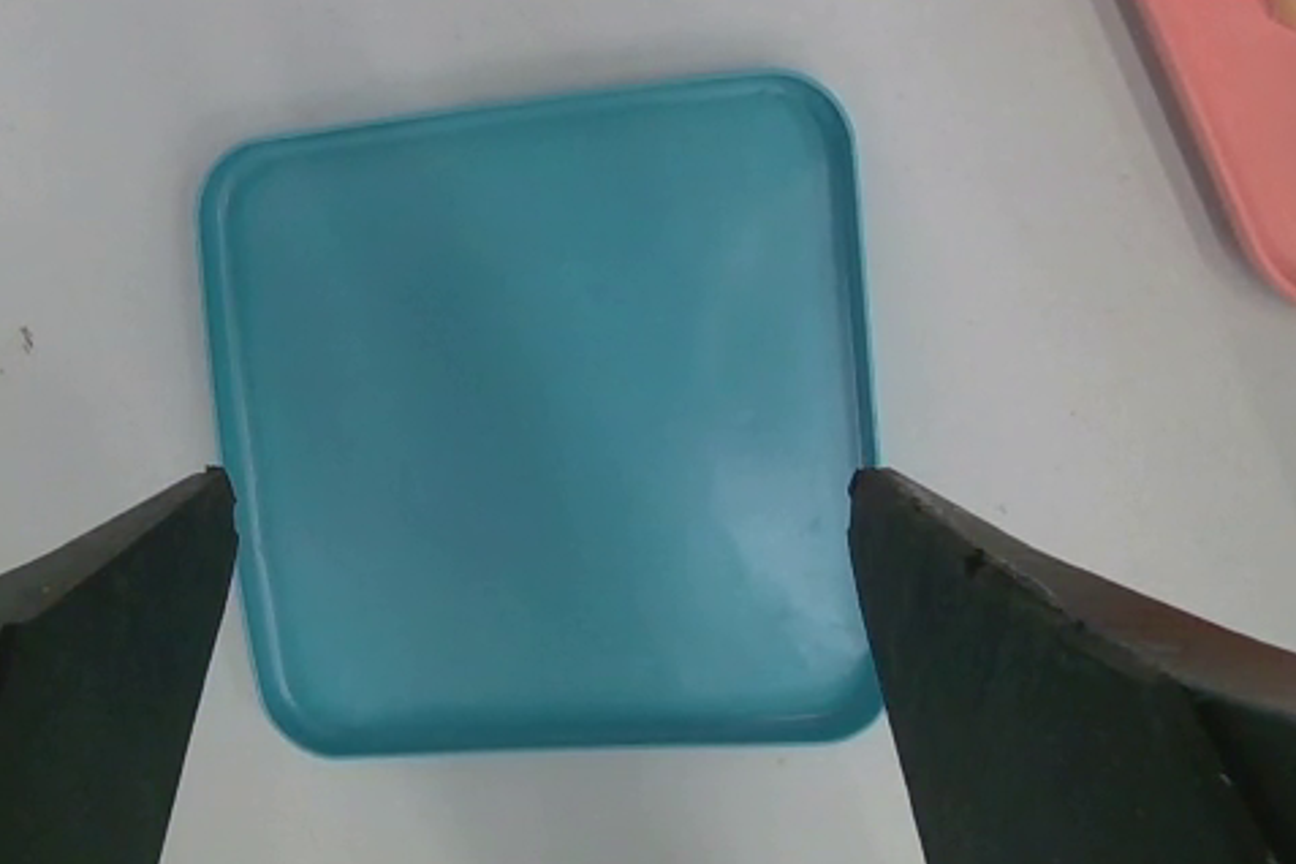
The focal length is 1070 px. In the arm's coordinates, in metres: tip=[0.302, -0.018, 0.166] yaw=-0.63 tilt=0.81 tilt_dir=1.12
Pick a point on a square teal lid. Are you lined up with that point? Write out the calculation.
Square teal lid: at (536, 349)
Where the gripper would land, going straight down: (644, 373)
Gap right in the picture ≈ -0.030 m
Gap up in the picture ≈ 0.007 m
Picture right, in the arm's axes = (cos(yaw), sin(yaw)) = (cos(-0.63), sin(-0.63)) = (0.808, -0.589)
Picture up, in the arm's axes = (-sin(yaw), cos(yaw)) = (0.589, 0.808)
Move = gap right * picture right + gap up * picture up = -0.030 * (0.808, -0.589) + 0.007 * (0.589, 0.808) = (-0.020, 0.023) m
Goal = tip + move = (0.302, -0.018) + (-0.020, 0.023) = (0.282, 0.005) m
Distance to move = sqrt((-0.020)^2 + 0.023^2) = 0.030 m
Lined up (within 0.02 m)? 0.030 >= 0.02, so no
